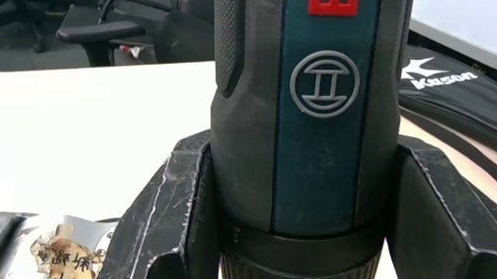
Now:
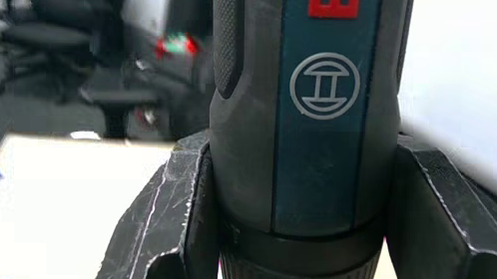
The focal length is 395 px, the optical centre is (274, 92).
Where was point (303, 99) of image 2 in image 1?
moved
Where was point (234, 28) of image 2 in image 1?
on the gripper
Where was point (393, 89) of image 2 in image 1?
on the gripper
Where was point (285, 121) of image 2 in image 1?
moved
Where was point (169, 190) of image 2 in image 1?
on the gripper
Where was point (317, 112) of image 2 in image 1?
moved
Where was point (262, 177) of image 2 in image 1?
on the gripper
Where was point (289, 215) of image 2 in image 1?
on the gripper
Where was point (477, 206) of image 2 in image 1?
on the gripper
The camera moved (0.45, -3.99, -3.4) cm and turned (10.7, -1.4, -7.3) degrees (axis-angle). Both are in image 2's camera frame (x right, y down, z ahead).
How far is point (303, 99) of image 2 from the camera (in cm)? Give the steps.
In image 1: it moved, so can't triangulate
Depth ≈ 6.4 cm
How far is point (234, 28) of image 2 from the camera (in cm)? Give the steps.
In image 1: it moves with the camera, so can't triangulate
Depth ≈ 6.4 cm
